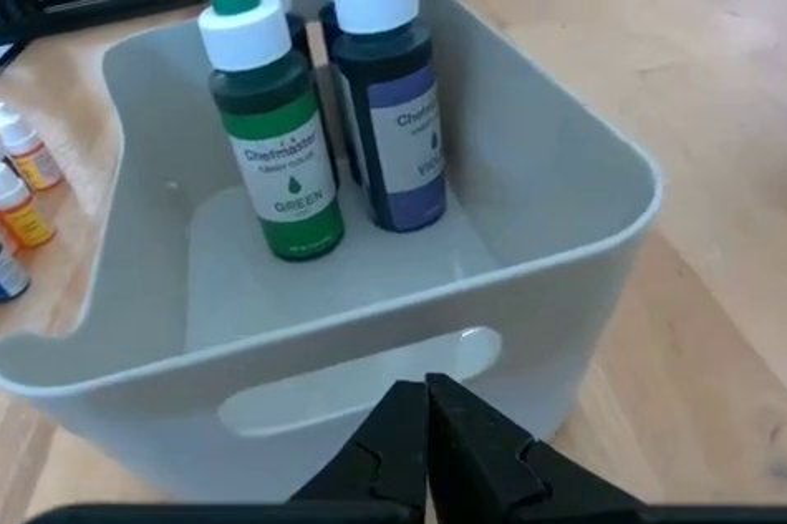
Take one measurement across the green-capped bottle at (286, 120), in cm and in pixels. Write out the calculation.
True size ≈ 3.3 cm
Endpoints: (231, 141), (318, 109)
Apparent size = √((318 - 231)² + (141 - 109)²) = 93 px
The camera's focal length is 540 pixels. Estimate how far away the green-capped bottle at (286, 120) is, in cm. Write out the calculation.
Distance = focal length × true size / apparent size = 540 × 3.3 / 93 = 19.2 cm
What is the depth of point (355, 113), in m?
0.196
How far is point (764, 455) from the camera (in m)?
0.146
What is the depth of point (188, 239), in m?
0.248
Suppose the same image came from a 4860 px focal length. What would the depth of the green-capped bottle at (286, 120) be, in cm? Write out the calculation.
Distance = focal length × true size / apparent size = 4860 × 3.3 / 93 = 172.5 cm
